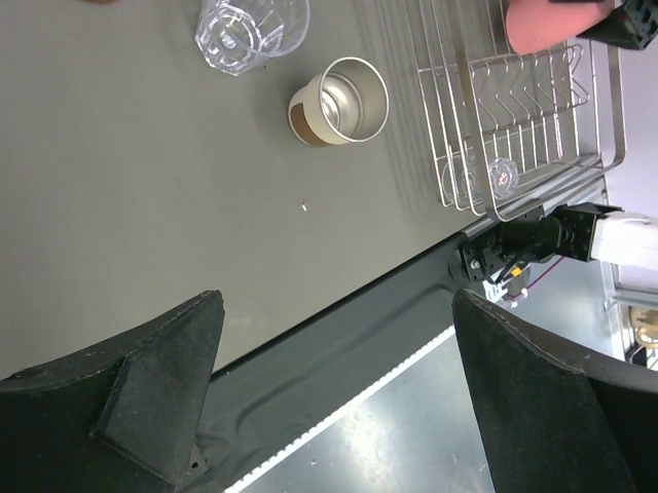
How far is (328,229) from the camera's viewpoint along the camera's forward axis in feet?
1.53

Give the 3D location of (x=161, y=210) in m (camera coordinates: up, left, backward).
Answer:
(0.035, 0.160, -0.372)

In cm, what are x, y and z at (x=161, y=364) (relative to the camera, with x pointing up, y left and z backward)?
(-2.9, 4.3, -9.9)

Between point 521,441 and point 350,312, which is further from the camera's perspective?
point 350,312

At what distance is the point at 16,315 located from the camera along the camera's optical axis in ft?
1.06

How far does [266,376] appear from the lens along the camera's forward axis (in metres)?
0.44

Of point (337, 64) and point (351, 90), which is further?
point (351, 90)

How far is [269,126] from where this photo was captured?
41.8cm

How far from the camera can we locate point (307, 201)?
17.67 inches

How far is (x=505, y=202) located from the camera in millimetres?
612

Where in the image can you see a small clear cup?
[503,175]

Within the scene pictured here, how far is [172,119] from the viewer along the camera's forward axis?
0.37 m

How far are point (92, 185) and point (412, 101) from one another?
0.38 m

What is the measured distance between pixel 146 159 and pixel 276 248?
152 millimetres

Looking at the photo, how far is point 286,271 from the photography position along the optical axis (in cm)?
44.2

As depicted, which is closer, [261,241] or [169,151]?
[169,151]

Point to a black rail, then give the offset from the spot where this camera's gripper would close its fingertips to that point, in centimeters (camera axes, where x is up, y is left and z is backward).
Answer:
(338, 338), offset (-9.0, -0.4, -33.1)

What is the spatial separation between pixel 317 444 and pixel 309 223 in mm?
262
